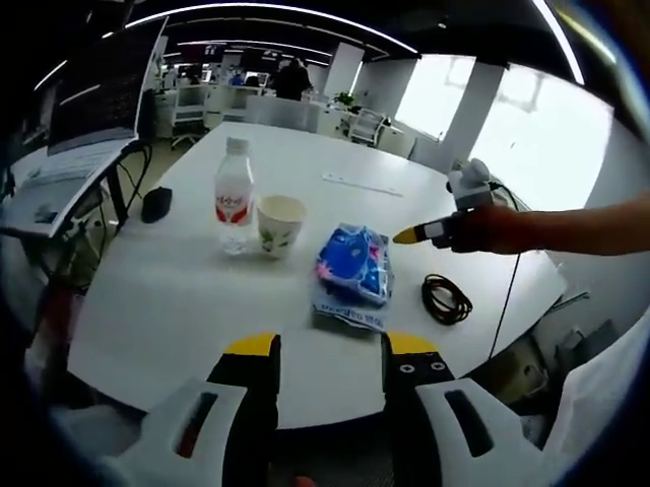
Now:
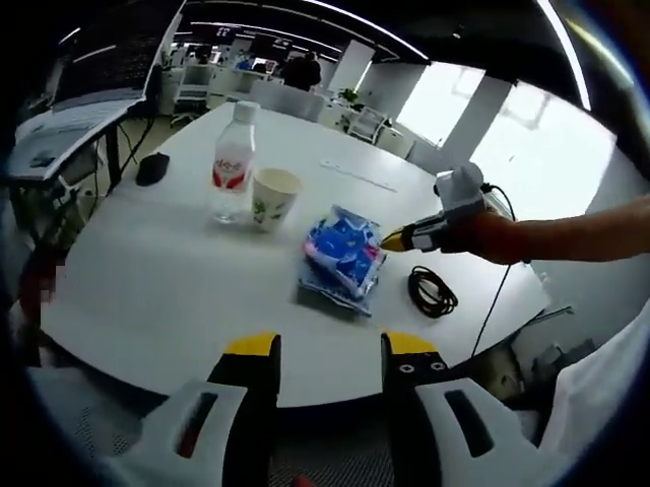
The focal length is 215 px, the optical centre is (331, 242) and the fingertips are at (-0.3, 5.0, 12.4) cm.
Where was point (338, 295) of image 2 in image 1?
[352, 316]
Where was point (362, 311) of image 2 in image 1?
[376, 330]
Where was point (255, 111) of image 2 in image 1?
[248, 142]
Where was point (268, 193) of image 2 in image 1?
[273, 223]
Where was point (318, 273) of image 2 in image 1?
[330, 295]
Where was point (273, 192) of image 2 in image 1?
[278, 222]
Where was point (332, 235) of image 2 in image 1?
[342, 252]
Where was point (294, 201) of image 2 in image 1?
[300, 227]
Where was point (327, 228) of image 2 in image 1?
[336, 245]
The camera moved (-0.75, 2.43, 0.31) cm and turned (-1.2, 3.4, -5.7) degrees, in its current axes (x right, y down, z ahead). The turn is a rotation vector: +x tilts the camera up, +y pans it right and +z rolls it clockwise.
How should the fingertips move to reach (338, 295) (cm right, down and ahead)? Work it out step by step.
In image 1: (352, 316)
Lens distortion: too large to triangulate
Depth by eye ~ 26.0 cm
Right of the camera ~ 0.9 cm
Down from the camera ~ 6.6 cm
From the fingertips = (right, down, depth) - fingertips = (0.9, 6.6, 26.0) - (-0.3, 5.0, 12.4) = (1.2, 1.6, 13.6) cm
Is that point where the fingertips would close? no
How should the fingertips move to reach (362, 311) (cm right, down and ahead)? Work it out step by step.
In image 1: (376, 330)
Lens distortion: too large to triangulate
Depth by eye ~ 26.0 cm
Right of the camera ~ 3.9 cm
Down from the camera ~ 8.9 cm
From the fingertips = (right, down, depth) - fingertips = (3.9, 8.9, 26.0) - (-0.3, 5.0, 12.4) = (4.2, 3.9, 13.6) cm
Is that point where the fingertips would close? no
